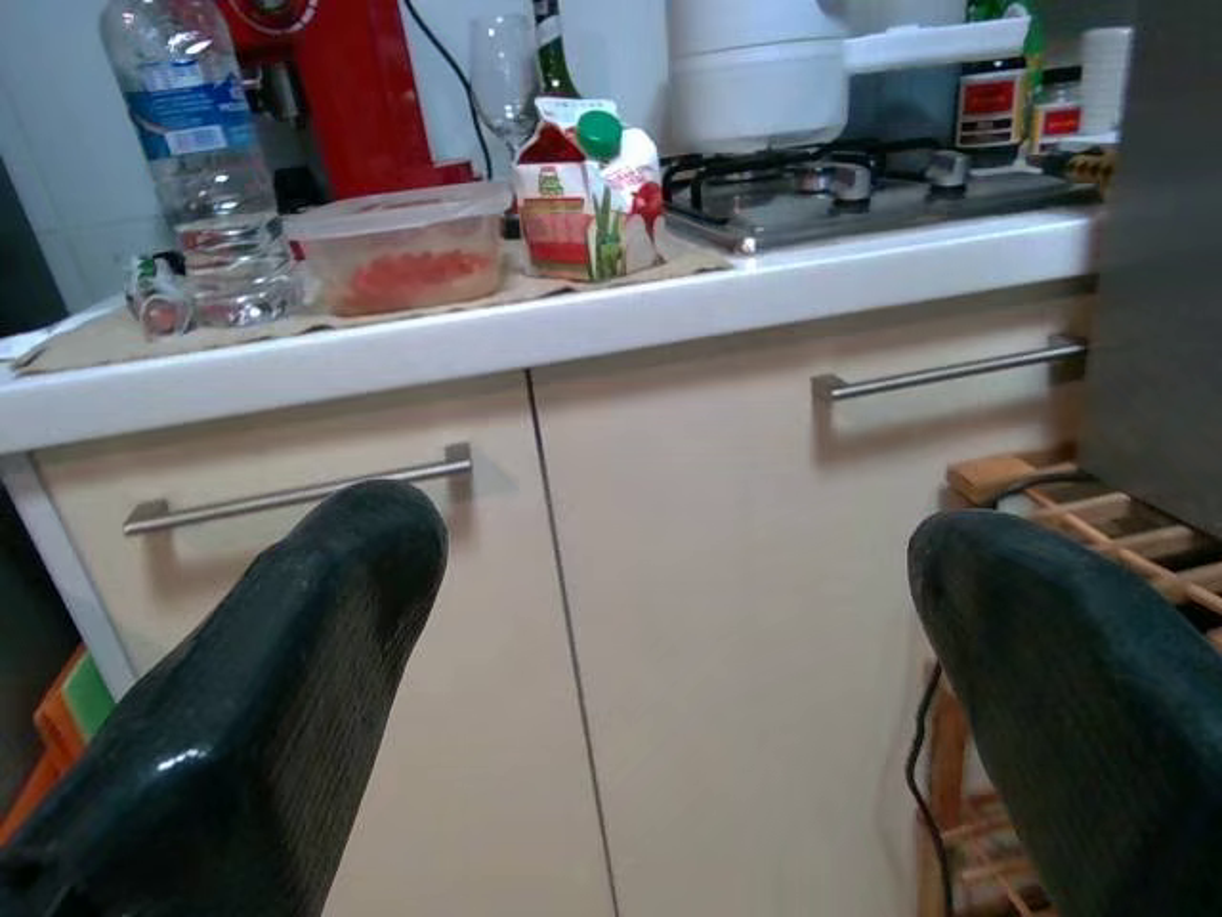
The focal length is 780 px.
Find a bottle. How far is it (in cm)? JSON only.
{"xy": [167, 46], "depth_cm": 42.6}
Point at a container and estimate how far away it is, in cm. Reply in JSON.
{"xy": [409, 249], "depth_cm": 44.2}
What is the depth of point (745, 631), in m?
0.582
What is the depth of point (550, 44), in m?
0.787
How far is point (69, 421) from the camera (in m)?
0.426
